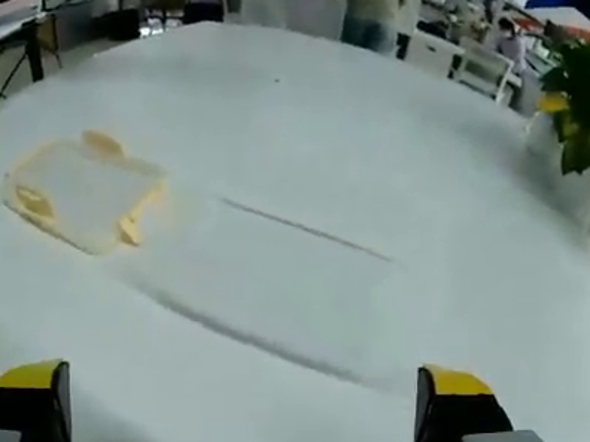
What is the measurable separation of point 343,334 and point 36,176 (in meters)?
0.335

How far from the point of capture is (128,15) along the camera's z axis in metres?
3.321

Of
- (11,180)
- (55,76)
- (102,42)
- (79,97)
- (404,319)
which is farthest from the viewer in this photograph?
(102,42)

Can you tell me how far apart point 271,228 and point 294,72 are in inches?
17.77

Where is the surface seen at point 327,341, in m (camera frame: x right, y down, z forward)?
(0.023, 0.076, 0.192)

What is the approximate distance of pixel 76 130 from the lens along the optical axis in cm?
32.6

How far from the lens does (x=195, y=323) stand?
0.600 feet

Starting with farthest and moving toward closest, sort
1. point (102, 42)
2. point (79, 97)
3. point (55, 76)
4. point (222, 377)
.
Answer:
point (102, 42), point (55, 76), point (79, 97), point (222, 377)

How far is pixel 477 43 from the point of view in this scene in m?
2.048

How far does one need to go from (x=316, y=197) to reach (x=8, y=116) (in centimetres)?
52.6

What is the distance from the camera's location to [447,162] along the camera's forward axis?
41.2cm

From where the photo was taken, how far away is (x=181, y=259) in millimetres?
216

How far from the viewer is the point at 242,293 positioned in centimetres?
20.6

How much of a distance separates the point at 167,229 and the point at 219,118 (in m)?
0.205

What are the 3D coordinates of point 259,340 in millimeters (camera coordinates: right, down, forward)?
(-20, 73, 184)

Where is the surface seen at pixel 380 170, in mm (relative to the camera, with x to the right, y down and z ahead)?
(100, -58, 355)

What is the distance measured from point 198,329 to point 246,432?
0.071 metres

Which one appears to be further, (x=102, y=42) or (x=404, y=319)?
(x=102, y=42)

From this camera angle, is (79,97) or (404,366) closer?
(404,366)

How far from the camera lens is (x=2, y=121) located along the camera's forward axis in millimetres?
336

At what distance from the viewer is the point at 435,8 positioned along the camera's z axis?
2.695 meters

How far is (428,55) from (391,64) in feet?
6.490

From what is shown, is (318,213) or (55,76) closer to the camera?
(318,213)
